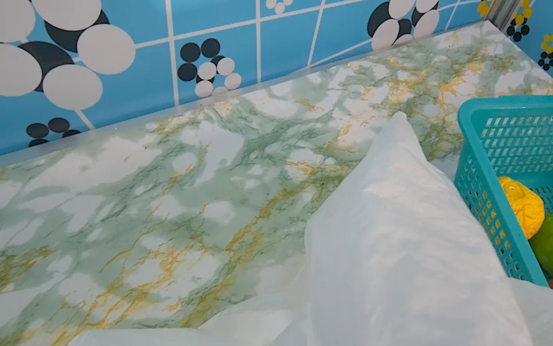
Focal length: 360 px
Query: Is the spot at pixel 66,65 nearer to the camera than the spot at pixel 214,67, or the other way round?
Result: the spot at pixel 66,65
Query: What is the depth value of the spot at pixel 242,106?
Result: approximately 492 millimeters
Query: When you look at this photo, can you tell me which of the two, the spot at pixel 348,98 or the spot at pixel 48,191, is positioned farther away from the camera that took it?
Result: the spot at pixel 348,98
